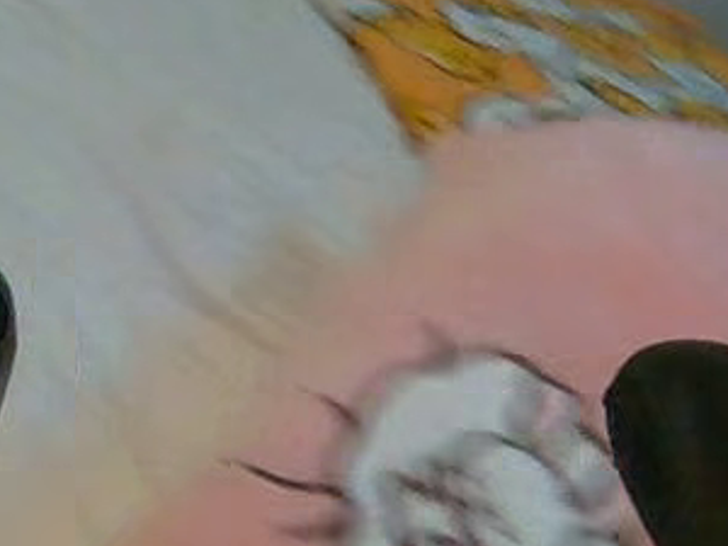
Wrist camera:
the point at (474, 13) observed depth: 111.0 centimeters.
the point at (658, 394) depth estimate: 10.4 centimeters.
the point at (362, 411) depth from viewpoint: 25.5 centimeters.
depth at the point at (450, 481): 23.7 centimeters.
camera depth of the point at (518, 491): 23.3 centimeters.
